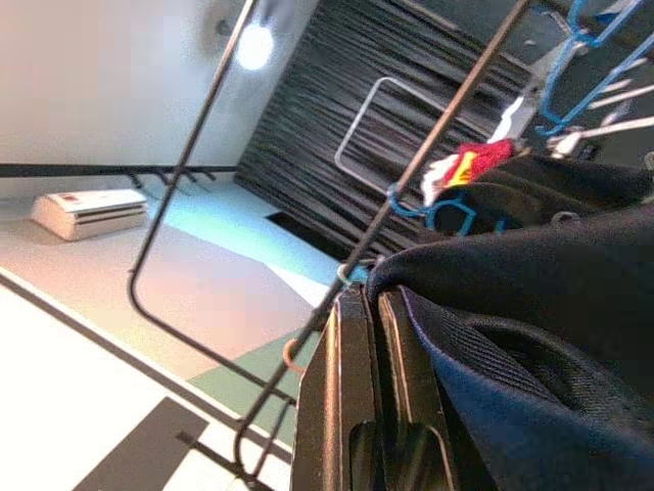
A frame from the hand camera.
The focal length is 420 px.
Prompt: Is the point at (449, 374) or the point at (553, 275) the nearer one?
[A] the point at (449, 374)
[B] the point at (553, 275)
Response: [A]

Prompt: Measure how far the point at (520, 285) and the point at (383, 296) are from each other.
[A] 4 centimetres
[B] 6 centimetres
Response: [A]

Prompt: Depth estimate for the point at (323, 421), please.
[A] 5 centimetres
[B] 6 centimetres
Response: [B]

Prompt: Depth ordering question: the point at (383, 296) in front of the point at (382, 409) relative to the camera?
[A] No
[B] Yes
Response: [A]

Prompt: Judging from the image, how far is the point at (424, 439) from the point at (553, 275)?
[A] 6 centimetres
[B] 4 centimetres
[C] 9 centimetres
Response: [A]

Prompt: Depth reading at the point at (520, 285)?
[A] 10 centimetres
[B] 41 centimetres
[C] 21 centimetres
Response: [A]

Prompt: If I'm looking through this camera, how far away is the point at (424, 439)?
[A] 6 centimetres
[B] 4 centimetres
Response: [A]

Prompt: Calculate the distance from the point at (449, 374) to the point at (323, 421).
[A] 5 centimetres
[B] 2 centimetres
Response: [B]

